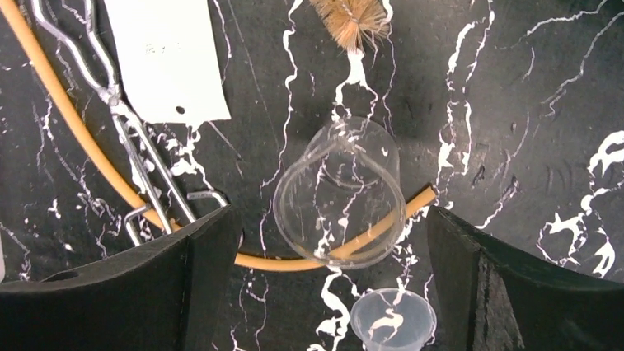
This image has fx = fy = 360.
With the camera turned upside down around its lens axis, which side of the brown brush seen at (x=342, y=2) would the tan rubber tubing seen at (x=77, y=132) be on, right or left?

right

To nudge the tan rubber tubing seen at (x=77, y=132) with the gripper, which way should the gripper head, right or left, from the camera's view?

left

If this photo were rotated 180 degrees, which would then sit nearer the bottom edge, the brown brush seen at (x=342, y=2) or the tan rubber tubing seen at (x=77, y=132)?

the brown brush

